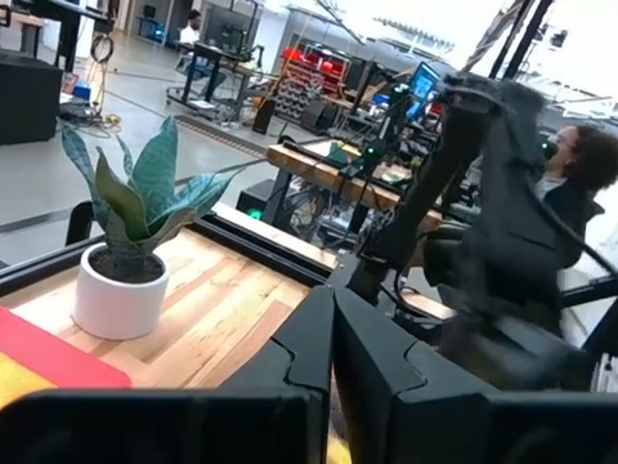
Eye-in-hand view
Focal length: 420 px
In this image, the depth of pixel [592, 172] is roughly 39.3 centimetres.
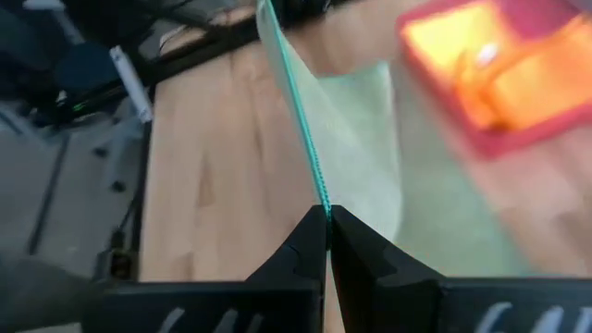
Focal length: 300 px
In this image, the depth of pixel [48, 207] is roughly 183.3 centimetres.
